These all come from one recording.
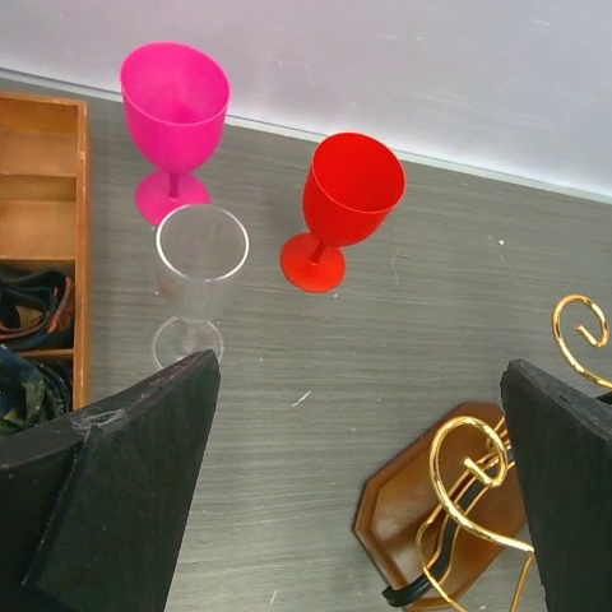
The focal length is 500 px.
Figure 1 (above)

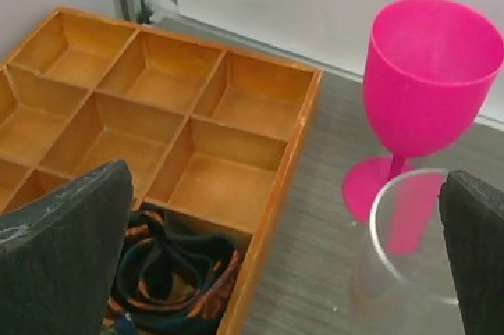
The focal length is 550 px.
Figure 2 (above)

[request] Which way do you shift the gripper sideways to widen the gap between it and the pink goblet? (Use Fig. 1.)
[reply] Right.
